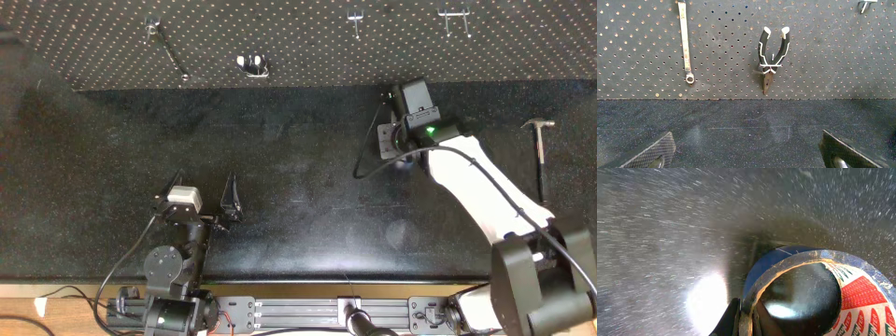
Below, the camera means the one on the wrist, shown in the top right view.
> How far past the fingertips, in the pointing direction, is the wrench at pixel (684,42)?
approximately 23.2cm
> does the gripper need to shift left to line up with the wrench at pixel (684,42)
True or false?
true
